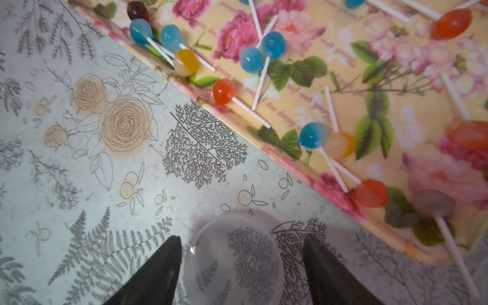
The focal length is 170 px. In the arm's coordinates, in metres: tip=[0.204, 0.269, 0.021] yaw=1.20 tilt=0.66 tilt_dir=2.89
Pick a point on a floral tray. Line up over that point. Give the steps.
Floral tray: at (378, 60)
Spot straight below the gripper: (243, 241)
Offset right in the image ~ 0.085 m
Offset up in the image ~ 0.103 m
Image right, in the arm's axes = (cos(yaw), sin(yaw)) = (cos(1.20), sin(1.20)) = (0.362, 0.932)
Image up, in the arm's axes = (-sin(yaw), cos(yaw)) = (-0.932, 0.362)
Move = offset right * image right + offset up * image up = 0.085 * (0.362, 0.932) + 0.103 * (-0.932, 0.362) = (-0.065, 0.117) m
New position = tip + move = (0.204, 0.269) + (-0.065, 0.117) = (0.139, 0.386) m
Length of the move = sqrt((-0.065)**2 + 0.117**2) = 0.134 m
Already lined up (within 0.02 m)? 0.134 >= 0.02, so no
